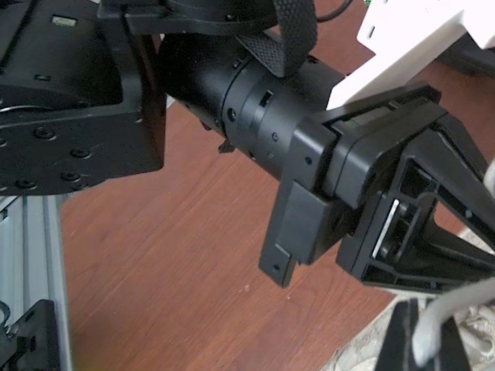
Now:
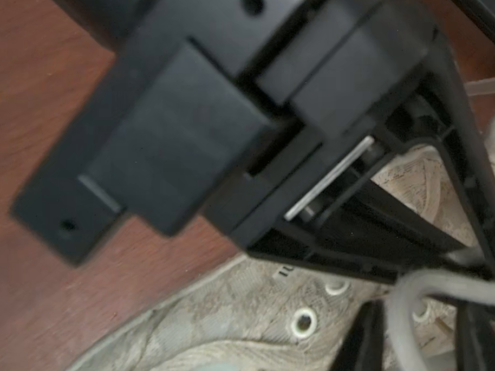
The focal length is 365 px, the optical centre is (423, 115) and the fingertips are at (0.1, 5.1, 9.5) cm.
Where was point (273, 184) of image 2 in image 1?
[361, 239]
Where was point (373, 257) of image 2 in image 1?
[441, 278]
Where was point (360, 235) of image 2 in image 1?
[428, 264]
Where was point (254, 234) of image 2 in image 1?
[361, 270]
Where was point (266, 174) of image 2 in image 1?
[357, 233]
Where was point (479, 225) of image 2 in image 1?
[492, 242]
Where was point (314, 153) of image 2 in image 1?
[374, 216]
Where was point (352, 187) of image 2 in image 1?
[407, 233]
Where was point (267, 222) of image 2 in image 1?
[365, 261]
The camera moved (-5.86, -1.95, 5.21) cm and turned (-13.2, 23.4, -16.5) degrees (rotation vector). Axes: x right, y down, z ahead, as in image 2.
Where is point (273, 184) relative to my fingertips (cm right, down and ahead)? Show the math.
In image 1: (361, 239)
Lens distortion: small
Without the rotation = (361, 239) rotated by (13.2, -23.4, 16.5) degrees = (167, 116)
Disparity in x = 167 − 273 = -106 px
Pixels from centre = 167 − 423 = -256 px
Depth = (focal length × move right − pixels from centre × move ahead) ÷ disparity = (365 × (-5.86) − (-256) × 5.21) ÷ (-106) = (-2138.9 − (-1333.76)) ÷ (-106) = -805.14 ÷ (-106) = 7.6 cm
Right of the camera = (x − centre x) × depth ÷ focal length = (273 − 423) × 7.6 ÷ 365 = -3.1 cm
Down from the camera = (y − centre y) × depth ÷ focal length = (184 − 115) × 7.6 ÷ 365 = 1.4 cm
Offset = (right, down, depth) − fingertips = (-3.1, 1.4, 7.6) − (0.1, 5.1, 9.5) = (-3.2, -3.7, -1.9) cm
Would closing now pinch that exact spot? no
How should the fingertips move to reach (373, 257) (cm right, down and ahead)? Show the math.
In image 1: (441, 278)
Lens distortion: small
Without the rotation = (441, 278) rotated by (13.2, -23.4, 16.5) degrees = (254, 171)
Disparity in x = 254 − 373 = -119 px
Pixels from centre = 254 − 423 = -169 px
Depth = (focal length × move right − pixels from centre × move ahead) ÷ disparity = (365 × (-5.86) − (-169) × 5.21) ÷ (-119) = (-2138.9 − (-880.49)) ÷ (-119) = -1258.41 ÷ (-119) = 10.6 cm
Right of the camera ≈ -1.4 cm
Down from the camera ≈ 3.8 cm
Offset = (right, down, depth) − fingertips = (-1.4, 3.8, 10.6) − (0.1, 5.1, 9.5) = (-1.5, -1.3, 1.1) cm
Would closing now pinch that exact spot? no
